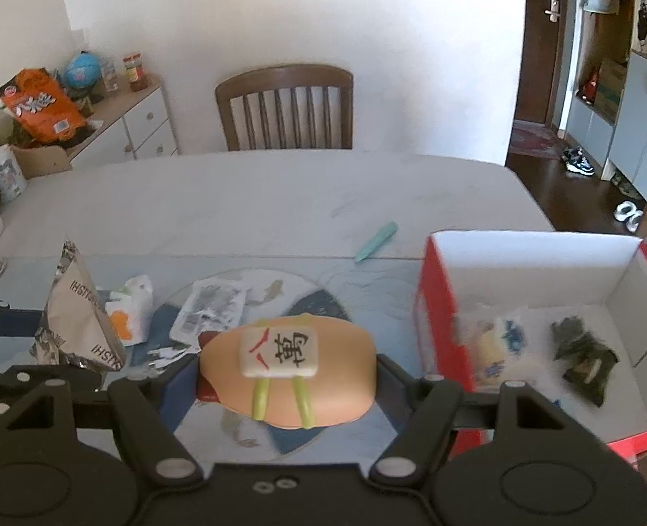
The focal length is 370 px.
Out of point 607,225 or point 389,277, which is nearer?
point 389,277

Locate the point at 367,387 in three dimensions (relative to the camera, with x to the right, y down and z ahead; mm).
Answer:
(15, 42, 121)

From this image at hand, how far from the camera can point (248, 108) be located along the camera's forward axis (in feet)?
3.739

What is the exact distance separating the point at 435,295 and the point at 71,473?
0.973 feet

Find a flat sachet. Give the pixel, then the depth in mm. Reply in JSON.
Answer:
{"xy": [210, 307], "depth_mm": 375}

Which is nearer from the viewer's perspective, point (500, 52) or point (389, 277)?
point (389, 277)

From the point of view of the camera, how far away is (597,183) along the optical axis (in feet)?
6.536

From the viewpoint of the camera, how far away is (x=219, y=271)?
1.469 feet

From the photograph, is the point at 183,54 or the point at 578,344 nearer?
the point at 578,344

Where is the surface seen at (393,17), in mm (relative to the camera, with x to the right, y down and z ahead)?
(239, -766, 977)

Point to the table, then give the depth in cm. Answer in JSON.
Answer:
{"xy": [246, 191], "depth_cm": 57.6}

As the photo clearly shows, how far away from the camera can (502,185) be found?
572 mm

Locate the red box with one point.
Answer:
(617, 262)

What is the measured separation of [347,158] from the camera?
2.100ft

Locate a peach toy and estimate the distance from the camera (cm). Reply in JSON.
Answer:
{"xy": [291, 372], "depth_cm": 11.5}

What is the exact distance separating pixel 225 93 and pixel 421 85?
0.639 m

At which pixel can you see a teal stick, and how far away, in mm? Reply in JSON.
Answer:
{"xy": [376, 242], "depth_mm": 468}

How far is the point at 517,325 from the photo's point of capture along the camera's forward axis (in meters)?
0.312

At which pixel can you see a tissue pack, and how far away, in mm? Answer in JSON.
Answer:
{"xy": [130, 312], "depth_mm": 352}

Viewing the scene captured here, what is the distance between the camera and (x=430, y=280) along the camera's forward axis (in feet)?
1.061

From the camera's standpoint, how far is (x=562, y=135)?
7.919 feet

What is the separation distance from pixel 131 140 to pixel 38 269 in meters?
0.667

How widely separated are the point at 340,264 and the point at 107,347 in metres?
0.317
